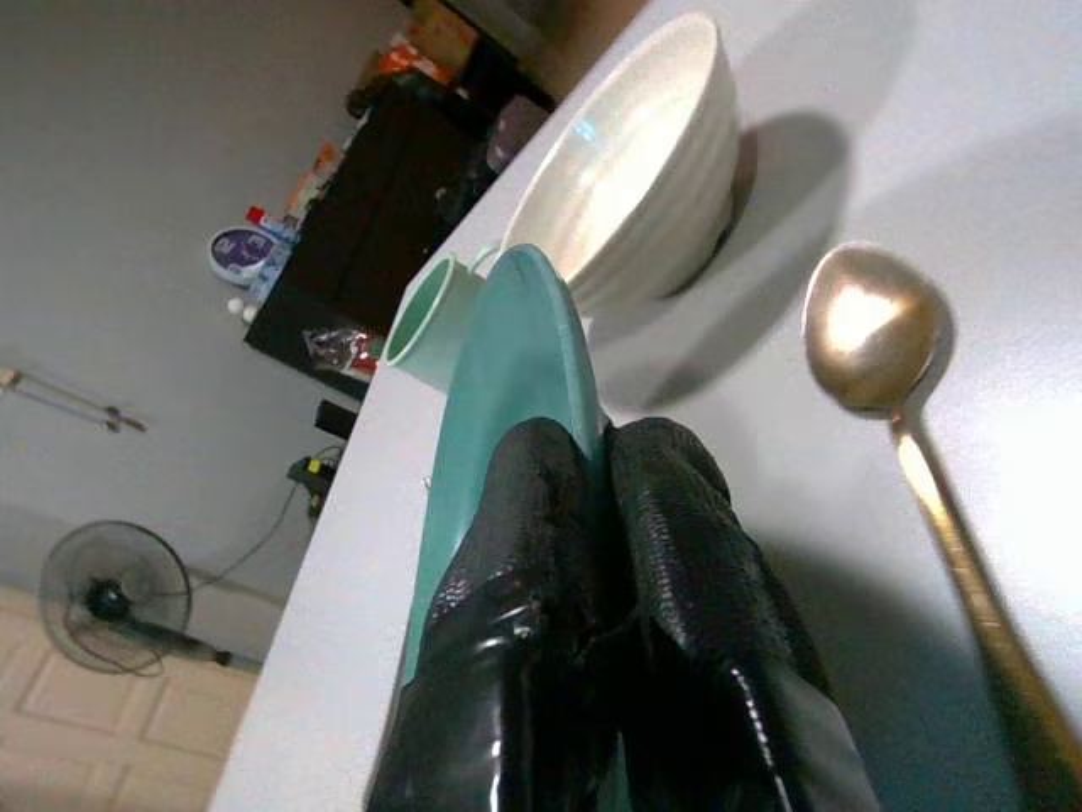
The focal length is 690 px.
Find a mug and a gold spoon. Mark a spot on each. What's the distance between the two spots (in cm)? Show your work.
Mug: at (426, 337), depth ≈ 37.8 cm
Gold spoon: at (873, 317), depth ≈ 19.8 cm
Offset across the image ≈ 16.0 cm
Depth offset = 37.8 − 19.8 = 18.0 cm
Total distance = √(offset across the image² + depth offset²) = √(16.0² + 18.0²) = 24.1 cm
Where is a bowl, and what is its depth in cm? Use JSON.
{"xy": [651, 227], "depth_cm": 25.5}
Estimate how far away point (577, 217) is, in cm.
37.3
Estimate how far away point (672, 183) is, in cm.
25.1
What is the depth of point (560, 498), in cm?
7.3
